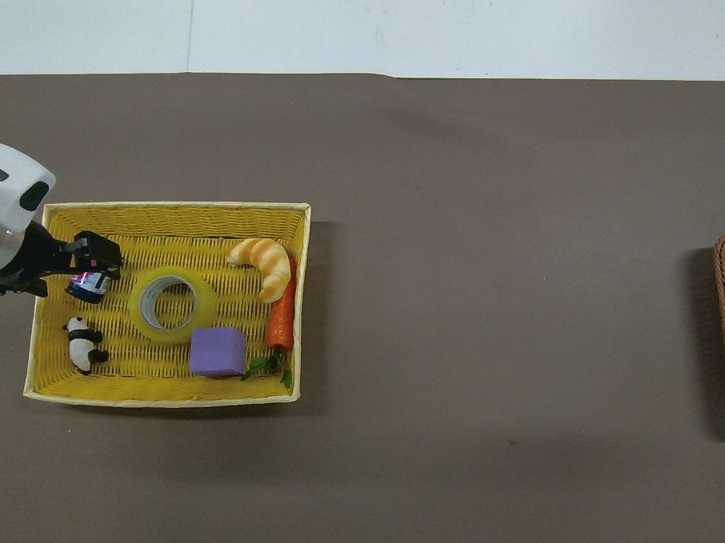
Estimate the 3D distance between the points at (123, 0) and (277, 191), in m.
0.44
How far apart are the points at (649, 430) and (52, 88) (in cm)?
113.0
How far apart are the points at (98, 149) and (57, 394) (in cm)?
40.0
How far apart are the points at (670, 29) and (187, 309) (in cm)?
93.6
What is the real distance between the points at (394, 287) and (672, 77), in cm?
59.5
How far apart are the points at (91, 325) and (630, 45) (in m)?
1.00
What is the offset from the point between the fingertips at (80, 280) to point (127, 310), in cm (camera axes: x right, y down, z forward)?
-1.2, 4.5, 13.8
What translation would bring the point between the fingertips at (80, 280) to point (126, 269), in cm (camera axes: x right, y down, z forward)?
-2.1, -2.0, 15.3
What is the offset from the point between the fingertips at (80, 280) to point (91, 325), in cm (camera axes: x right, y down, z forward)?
-6.7, 6.7, 13.7
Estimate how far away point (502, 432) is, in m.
0.85
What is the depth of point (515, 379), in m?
0.86
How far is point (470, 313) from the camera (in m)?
0.88
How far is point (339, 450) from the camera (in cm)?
84.8
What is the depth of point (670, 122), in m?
0.93
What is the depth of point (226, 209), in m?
0.85
